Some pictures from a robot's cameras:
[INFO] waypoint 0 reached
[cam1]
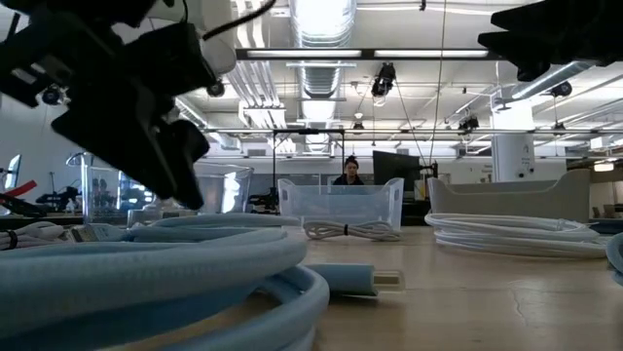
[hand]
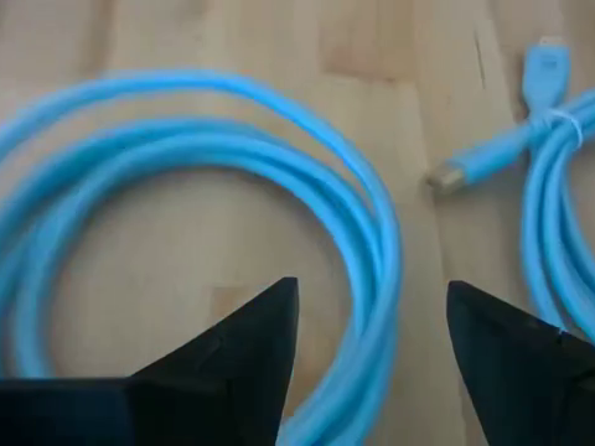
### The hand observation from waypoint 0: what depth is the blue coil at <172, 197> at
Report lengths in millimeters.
152 mm

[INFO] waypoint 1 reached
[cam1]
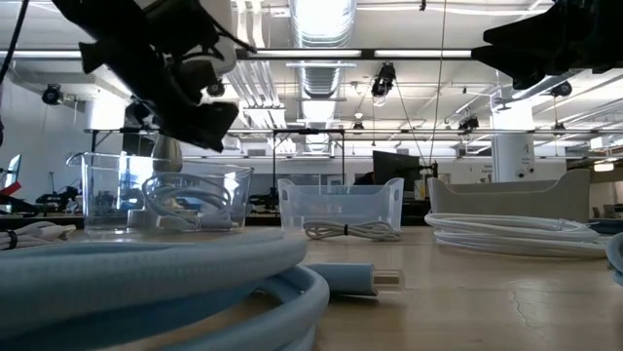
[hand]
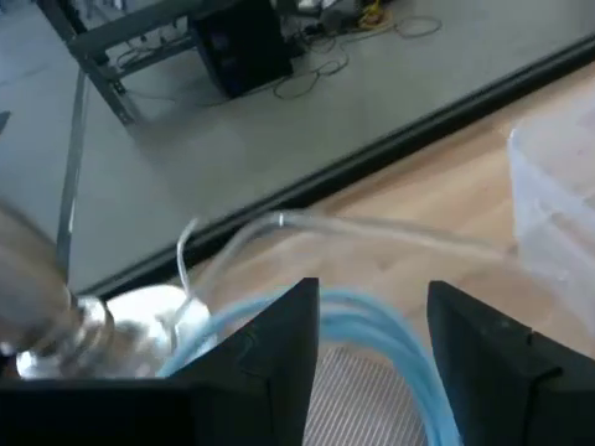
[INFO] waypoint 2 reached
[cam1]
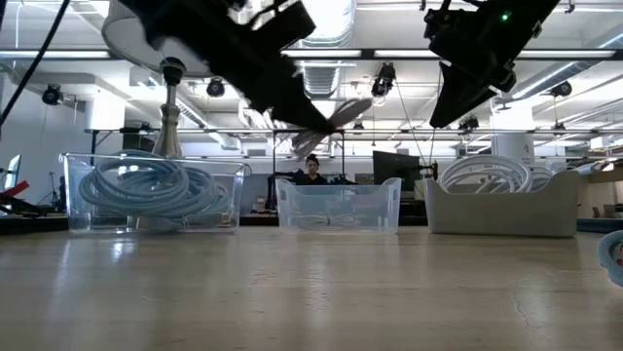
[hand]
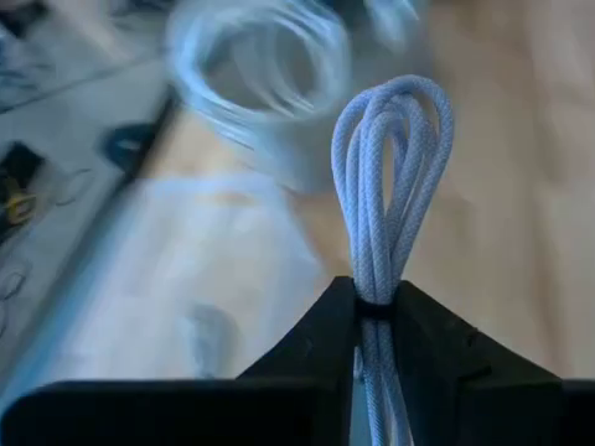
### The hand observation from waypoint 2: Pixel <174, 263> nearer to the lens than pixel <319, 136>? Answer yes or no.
no

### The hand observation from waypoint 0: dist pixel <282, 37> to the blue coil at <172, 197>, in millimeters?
88 mm

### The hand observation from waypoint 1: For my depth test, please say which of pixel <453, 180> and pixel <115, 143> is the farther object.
pixel <115, 143>

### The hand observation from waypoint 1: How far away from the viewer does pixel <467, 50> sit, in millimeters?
2245 mm

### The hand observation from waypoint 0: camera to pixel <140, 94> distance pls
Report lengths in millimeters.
164 mm

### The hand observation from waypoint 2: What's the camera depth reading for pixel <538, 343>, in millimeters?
189 mm

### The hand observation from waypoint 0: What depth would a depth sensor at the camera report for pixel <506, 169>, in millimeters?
170 mm

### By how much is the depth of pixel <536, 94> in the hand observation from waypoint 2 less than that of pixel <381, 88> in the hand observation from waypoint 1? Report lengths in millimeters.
1941 mm

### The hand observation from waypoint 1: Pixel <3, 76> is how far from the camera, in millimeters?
3936 mm

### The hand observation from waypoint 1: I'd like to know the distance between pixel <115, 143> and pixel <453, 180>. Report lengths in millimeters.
2776 mm

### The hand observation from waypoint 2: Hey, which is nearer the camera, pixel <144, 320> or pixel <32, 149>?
pixel <144, 320>

